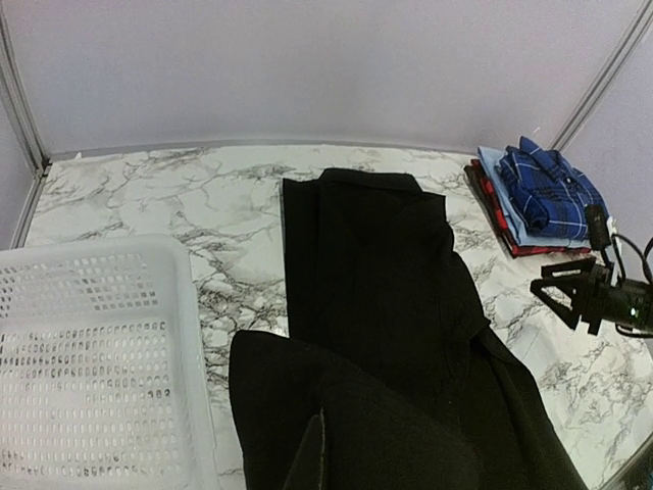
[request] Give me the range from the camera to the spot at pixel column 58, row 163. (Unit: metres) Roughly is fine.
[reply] 0.45
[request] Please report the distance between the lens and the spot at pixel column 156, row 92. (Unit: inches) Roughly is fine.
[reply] 18
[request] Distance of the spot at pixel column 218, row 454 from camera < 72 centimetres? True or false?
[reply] True.
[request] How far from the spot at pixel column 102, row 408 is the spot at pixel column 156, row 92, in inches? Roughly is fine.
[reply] 18
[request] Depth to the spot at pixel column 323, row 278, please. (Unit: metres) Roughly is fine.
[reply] 0.43
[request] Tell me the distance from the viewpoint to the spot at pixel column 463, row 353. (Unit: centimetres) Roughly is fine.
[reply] 41
